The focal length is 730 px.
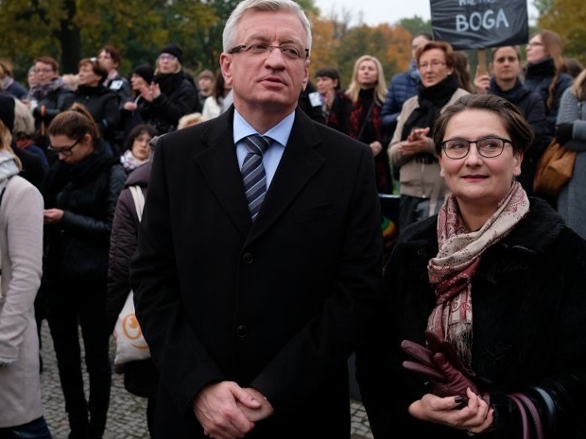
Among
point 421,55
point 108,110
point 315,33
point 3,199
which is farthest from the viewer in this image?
point 315,33

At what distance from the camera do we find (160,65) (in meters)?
8.24

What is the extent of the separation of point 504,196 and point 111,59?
7.20m

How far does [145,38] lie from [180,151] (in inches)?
1073

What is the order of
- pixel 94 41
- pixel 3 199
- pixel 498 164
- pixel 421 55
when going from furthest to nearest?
pixel 94 41 > pixel 421 55 > pixel 3 199 > pixel 498 164

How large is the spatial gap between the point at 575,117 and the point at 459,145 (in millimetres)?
3120

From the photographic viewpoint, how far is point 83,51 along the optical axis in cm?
3135

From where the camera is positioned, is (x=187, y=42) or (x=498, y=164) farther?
(x=187, y=42)

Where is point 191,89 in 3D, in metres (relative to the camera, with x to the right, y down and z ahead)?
(-1.13, -1.45, 8.16)

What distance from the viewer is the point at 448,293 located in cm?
237

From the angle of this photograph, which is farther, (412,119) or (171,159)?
(412,119)

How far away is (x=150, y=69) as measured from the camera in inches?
332

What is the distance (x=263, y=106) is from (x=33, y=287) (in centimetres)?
178

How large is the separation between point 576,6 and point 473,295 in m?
35.0

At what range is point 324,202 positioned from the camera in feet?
8.14

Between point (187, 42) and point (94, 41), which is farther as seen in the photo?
point (187, 42)

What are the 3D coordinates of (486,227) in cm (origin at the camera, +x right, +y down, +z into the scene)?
(62, 2, 235)

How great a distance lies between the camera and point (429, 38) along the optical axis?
8.65 m

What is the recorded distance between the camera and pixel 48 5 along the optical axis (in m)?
24.0

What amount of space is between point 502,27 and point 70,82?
6831 millimetres

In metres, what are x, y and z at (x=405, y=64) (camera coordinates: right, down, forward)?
(10.24, -14.17, 66.57)

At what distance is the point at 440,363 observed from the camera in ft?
7.13

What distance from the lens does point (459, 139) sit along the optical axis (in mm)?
2408
